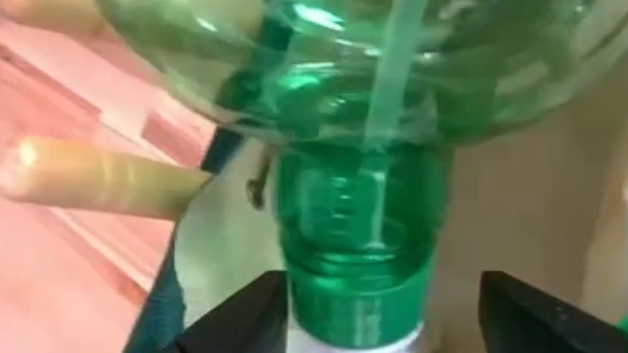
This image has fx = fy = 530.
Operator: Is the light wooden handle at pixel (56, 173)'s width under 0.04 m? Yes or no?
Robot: Yes.
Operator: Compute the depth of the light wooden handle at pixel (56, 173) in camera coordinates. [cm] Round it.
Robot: ~13 cm.
